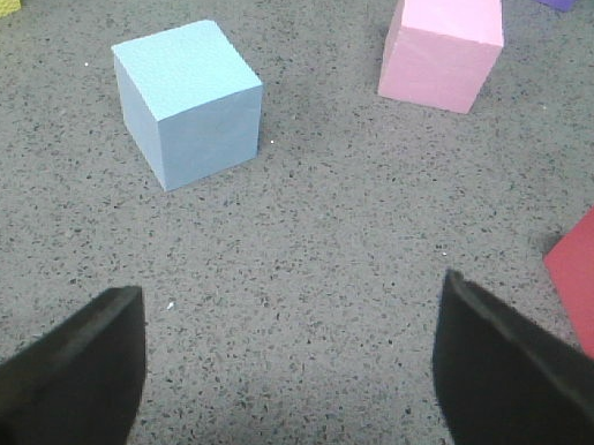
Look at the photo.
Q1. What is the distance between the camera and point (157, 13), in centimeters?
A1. Depth: 40.3cm.

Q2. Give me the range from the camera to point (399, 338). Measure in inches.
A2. I'd estimate 11.4in.

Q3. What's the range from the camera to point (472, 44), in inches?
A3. Close to 13.2in.

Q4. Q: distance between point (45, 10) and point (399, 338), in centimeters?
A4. Approximately 32.4cm.

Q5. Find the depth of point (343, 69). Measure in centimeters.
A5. About 39.4cm from the camera.

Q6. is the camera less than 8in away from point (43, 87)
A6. No.

